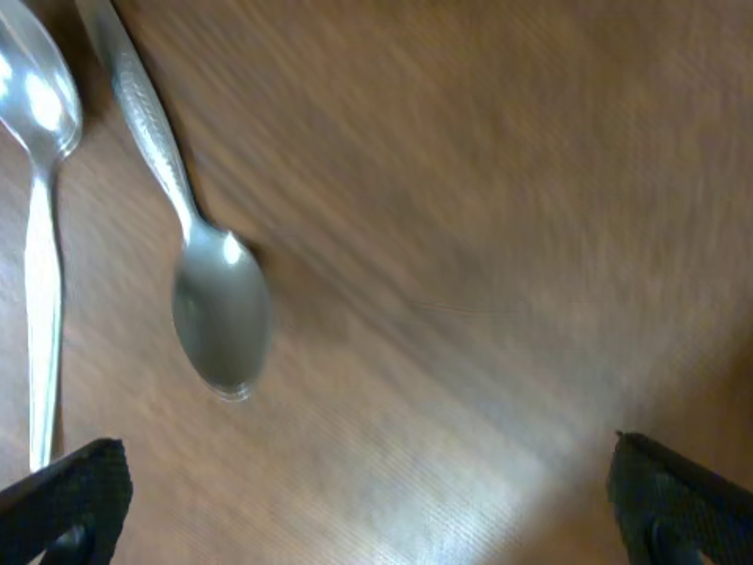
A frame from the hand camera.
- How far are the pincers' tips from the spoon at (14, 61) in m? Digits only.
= 0.127
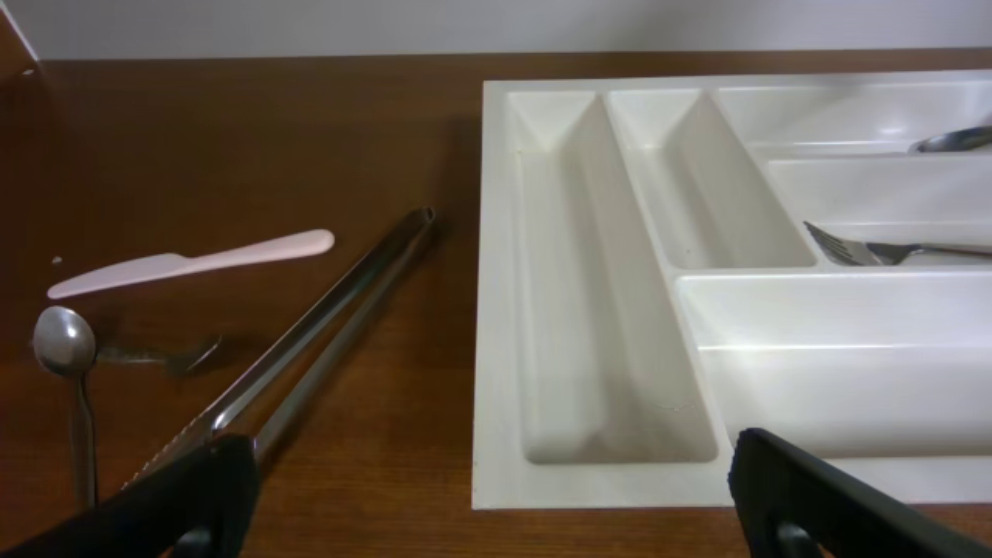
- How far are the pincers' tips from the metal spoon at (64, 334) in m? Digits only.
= 0.288
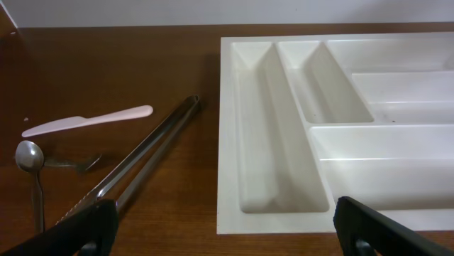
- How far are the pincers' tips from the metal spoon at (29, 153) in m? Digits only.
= 0.288
